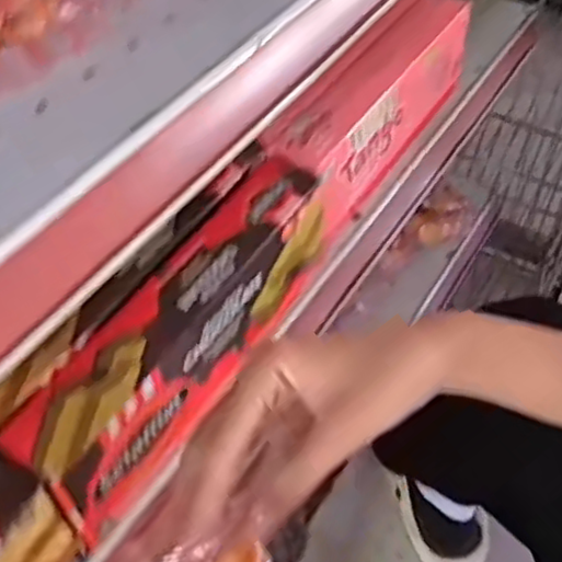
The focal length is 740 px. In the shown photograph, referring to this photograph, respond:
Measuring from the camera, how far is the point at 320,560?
89.3 centimetres

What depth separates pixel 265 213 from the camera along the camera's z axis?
0.408 metres

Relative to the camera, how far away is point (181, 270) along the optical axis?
15.17 inches

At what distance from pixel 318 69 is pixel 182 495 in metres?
0.198

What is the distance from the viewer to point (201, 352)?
383 mm

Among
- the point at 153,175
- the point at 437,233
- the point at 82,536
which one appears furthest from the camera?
the point at 437,233

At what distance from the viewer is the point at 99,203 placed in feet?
0.911

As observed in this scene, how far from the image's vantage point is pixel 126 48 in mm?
307

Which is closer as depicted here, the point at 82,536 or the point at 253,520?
the point at 253,520

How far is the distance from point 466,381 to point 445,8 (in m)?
0.307

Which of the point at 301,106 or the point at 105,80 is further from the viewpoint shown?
the point at 301,106

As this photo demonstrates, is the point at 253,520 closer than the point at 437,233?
Yes

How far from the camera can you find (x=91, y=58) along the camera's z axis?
0.985 feet

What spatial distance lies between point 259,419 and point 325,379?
34 mm

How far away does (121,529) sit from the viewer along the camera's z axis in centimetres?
38.2

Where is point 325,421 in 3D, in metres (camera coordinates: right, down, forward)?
(0.021, 0.061, 0.330)

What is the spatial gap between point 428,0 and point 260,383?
33.5 cm

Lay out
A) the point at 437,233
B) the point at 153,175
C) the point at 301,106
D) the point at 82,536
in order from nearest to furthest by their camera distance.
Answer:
the point at 153,175 < the point at 82,536 < the point at 301,106 < the point at 437,233

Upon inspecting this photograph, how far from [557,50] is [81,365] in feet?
2.043

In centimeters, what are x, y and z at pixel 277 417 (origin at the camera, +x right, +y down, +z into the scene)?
(0.0, 5.8, 32.3)

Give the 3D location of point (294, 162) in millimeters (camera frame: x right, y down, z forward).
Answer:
(9, -70, 434)

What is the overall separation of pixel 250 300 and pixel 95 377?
0.090m

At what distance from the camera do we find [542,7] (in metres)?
0.718
